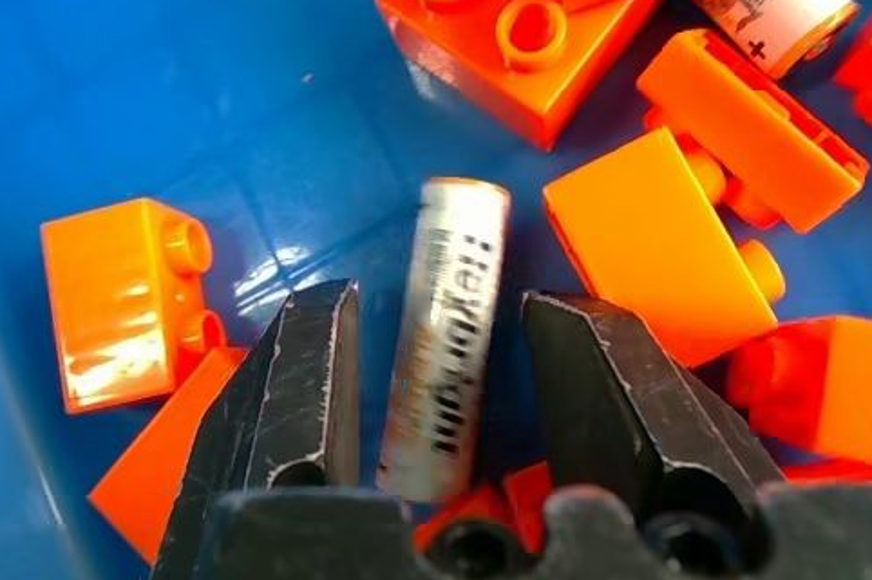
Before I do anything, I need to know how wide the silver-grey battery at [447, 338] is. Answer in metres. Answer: That'd be about 0.013 metres.
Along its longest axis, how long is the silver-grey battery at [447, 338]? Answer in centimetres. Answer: Looks like 4.6 centimetres.
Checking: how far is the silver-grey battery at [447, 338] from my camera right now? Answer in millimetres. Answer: Around 99 millimetres.
